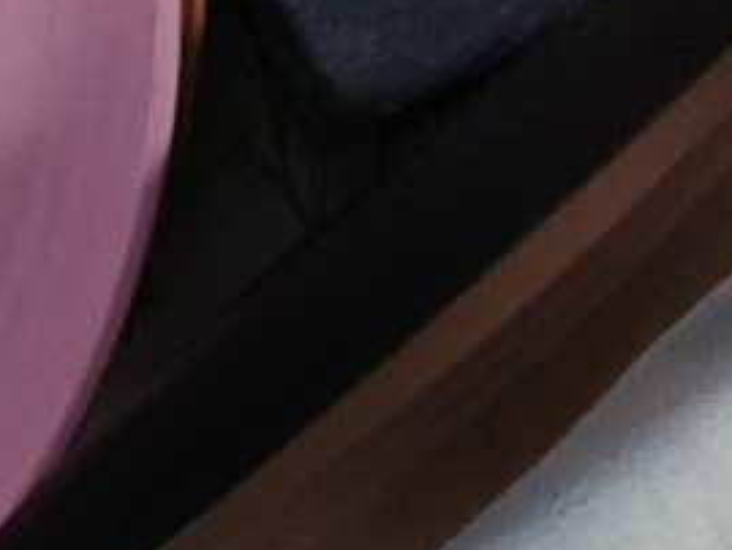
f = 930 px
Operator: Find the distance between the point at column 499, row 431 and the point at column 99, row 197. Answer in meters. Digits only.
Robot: 0.067
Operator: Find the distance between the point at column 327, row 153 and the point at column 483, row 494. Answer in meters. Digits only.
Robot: 0.059
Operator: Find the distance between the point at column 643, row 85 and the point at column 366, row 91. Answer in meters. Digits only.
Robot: 0.043
